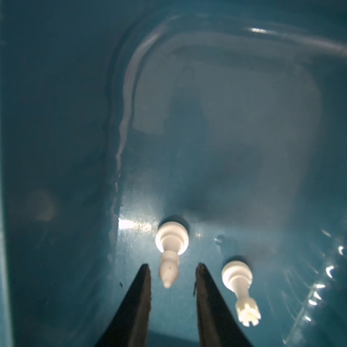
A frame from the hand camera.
How big is the sideways gap from the hand to the white rook at pixel x=241, y=286, and which way, in centimeters? Round it. 4 cm right
What distance along the pointing axis separates the jaws from the dark blue tray at pixel x=201, y=119, in centimeters? Round it. About 4 cm
does the gripper need to shift right to line up with the dark blue tray at pixel x=201, y=119
Reply YES or NO. YES
Wrist camera view: which way, up or down, to aim the gripper at the white rook at pixel x=241, y=286? Down
